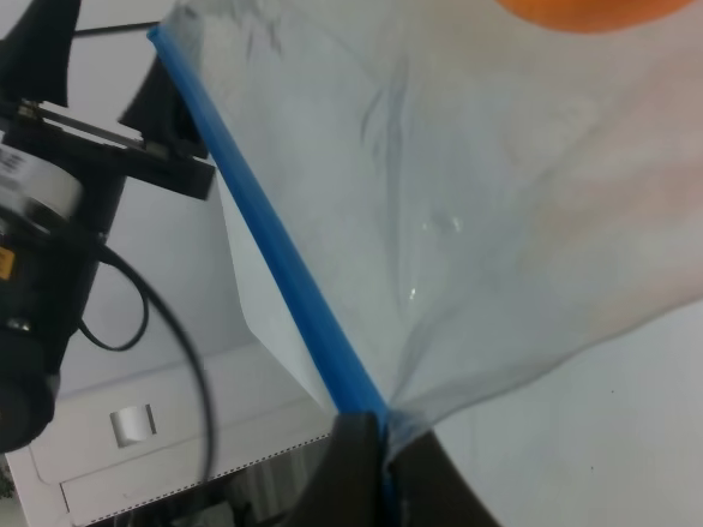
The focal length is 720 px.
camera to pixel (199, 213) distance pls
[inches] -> roughly 34.0 inches
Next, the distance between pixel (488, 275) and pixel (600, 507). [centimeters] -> roughly 9.2 centimeters
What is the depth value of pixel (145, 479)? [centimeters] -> roughly 130.1 centimeters
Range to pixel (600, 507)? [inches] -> roughly 10.2 inches
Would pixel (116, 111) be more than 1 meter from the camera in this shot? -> no
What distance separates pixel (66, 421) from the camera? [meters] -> roughly 1.209 meters
